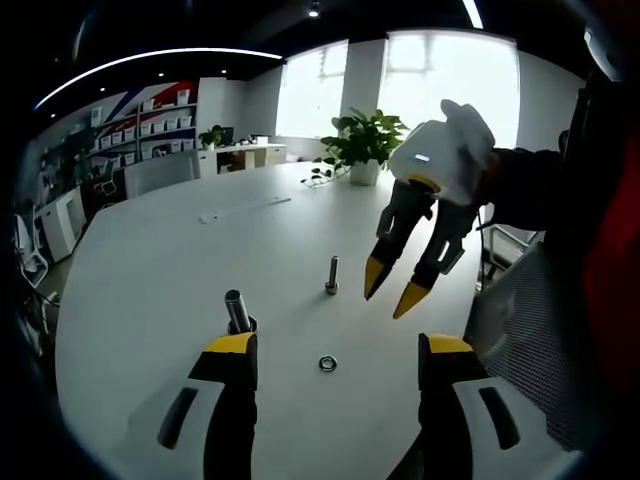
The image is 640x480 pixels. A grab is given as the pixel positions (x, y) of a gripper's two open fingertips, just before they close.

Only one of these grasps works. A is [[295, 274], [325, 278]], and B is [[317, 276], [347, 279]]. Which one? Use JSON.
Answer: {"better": "B", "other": "finger_hits_object"}

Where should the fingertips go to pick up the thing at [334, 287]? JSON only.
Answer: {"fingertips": [[319, 280], [346, 272]]}

